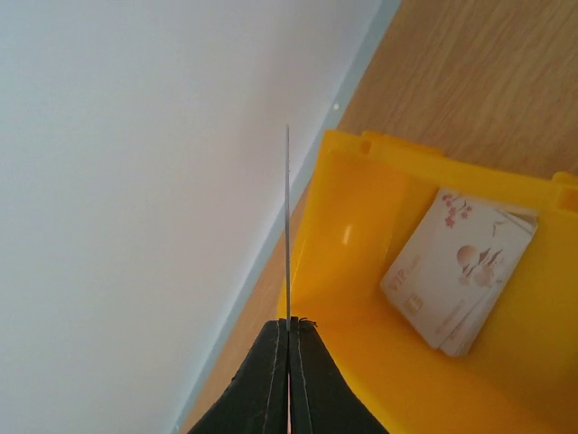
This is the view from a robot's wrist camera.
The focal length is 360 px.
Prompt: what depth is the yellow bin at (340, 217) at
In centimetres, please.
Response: 20.8 cm

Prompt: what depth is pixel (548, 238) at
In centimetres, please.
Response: 17.2 cm

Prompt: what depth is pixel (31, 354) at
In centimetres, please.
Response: 35.7 cm

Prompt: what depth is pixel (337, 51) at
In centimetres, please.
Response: 29.6 cm

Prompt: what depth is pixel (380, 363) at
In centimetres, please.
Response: 19.0 cm

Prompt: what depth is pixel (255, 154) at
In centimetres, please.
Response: 32.4 cm

